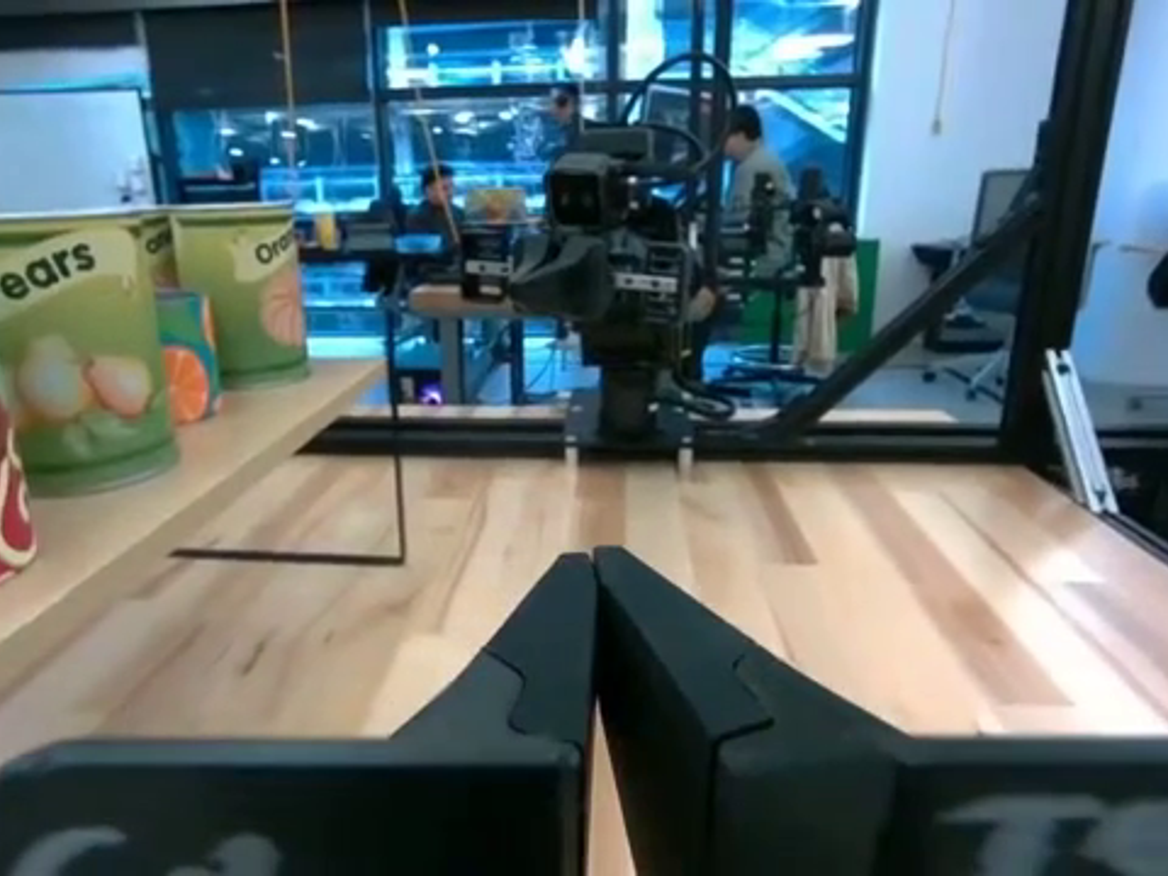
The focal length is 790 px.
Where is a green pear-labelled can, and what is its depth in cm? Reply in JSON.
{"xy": [59, 264], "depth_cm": 26.3}
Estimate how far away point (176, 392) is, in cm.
36.8
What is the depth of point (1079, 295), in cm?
67.6
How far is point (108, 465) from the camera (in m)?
0.287
